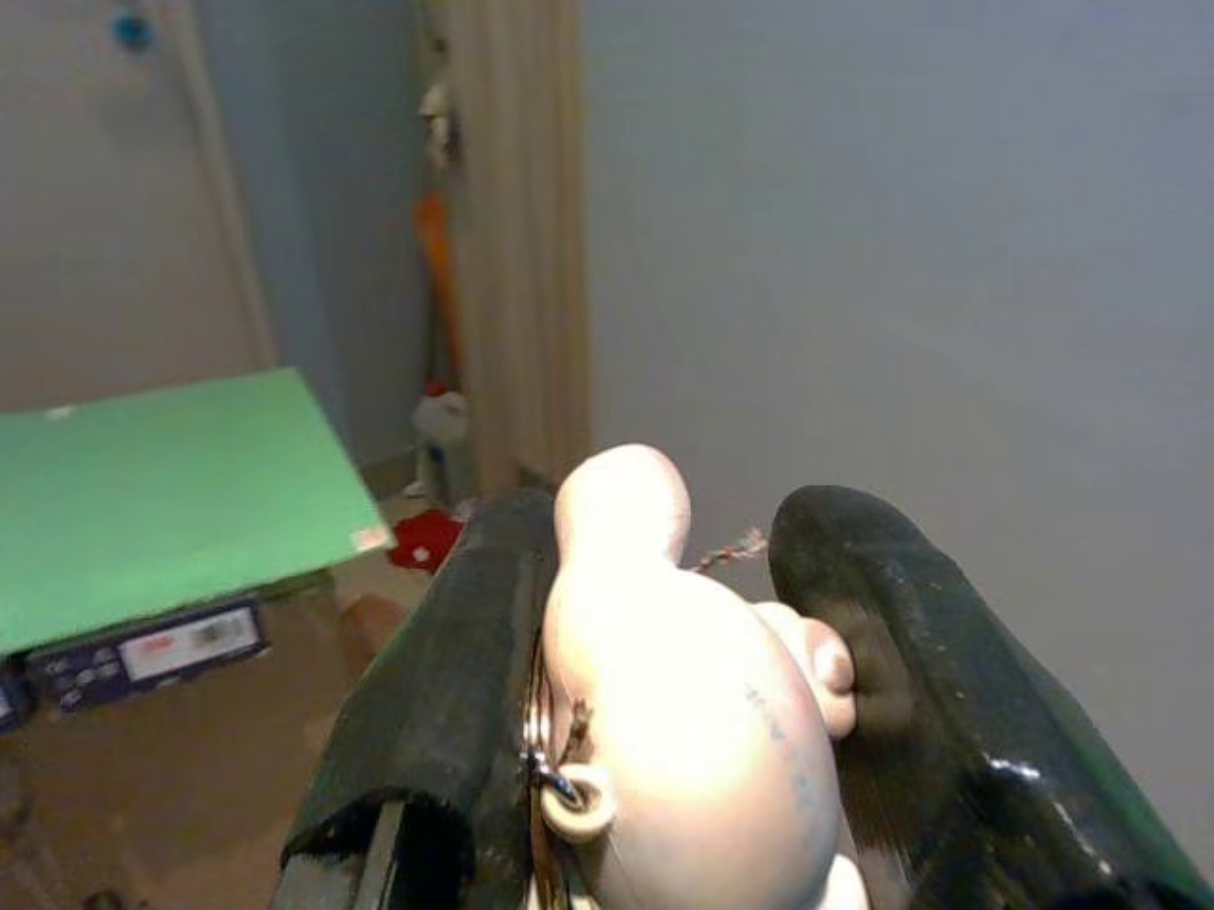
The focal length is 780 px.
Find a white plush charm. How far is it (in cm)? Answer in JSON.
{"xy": [702, 700], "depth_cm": 6.0}
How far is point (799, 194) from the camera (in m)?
0.56
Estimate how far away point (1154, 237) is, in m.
0.41
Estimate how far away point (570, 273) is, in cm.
100.4
